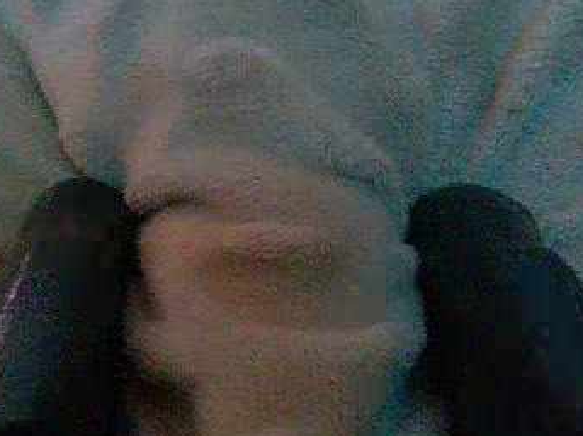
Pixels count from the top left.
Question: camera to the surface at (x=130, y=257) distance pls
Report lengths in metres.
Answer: 0.082 metres

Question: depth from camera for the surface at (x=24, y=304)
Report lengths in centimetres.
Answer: 6.7 centimetres

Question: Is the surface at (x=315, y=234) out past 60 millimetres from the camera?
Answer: Yes

